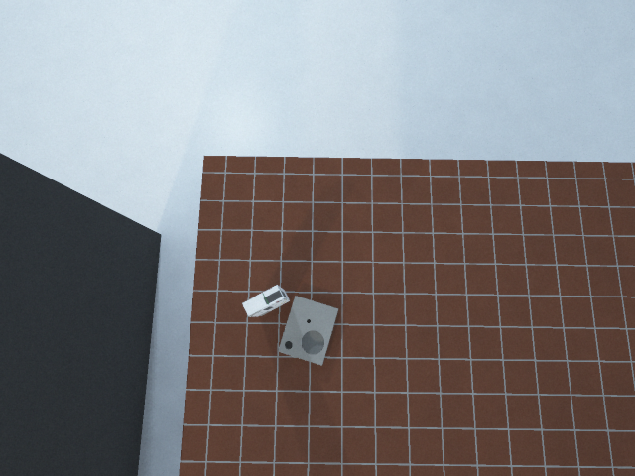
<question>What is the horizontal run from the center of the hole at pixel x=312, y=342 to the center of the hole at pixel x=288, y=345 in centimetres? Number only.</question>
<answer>3</answer>
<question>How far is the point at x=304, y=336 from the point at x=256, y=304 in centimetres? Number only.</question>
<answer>12</answer>
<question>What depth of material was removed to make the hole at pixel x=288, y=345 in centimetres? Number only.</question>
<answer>1</answer>
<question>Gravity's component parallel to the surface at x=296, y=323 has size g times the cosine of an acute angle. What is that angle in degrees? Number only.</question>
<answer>90</answer>
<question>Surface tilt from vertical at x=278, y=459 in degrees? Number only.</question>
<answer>90</answer>
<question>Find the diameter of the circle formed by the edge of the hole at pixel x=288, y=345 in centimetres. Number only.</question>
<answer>1</answer>
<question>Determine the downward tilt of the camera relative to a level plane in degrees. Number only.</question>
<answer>79</answer>
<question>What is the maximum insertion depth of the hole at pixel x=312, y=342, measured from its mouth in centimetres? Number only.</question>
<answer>1</answer>
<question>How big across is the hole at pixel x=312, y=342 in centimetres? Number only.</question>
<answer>3</answer>
